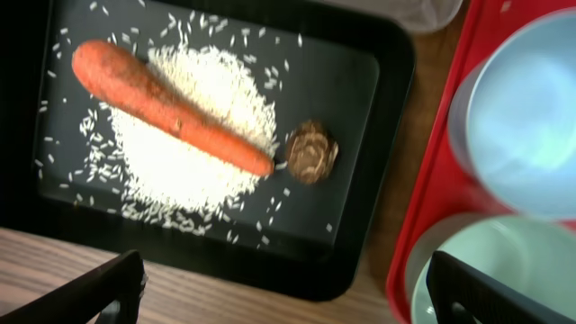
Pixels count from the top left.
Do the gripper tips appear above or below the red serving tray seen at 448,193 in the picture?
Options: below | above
below
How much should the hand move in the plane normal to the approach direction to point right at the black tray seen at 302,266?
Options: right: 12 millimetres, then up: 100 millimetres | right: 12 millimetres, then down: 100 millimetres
right: 12 millimetres, then down: 100 millimetres
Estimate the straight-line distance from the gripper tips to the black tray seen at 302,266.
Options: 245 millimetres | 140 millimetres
140 millimetres
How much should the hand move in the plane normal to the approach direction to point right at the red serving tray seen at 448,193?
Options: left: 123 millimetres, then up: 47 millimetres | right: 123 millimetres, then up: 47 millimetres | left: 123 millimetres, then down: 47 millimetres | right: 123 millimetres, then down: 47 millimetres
right: 123 millimetres, then down: 47 millimetres
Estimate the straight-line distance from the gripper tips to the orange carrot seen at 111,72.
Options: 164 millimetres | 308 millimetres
164 millimetres
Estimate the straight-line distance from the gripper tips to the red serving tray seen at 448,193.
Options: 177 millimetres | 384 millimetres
177 millimetres
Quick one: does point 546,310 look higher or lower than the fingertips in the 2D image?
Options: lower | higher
lower
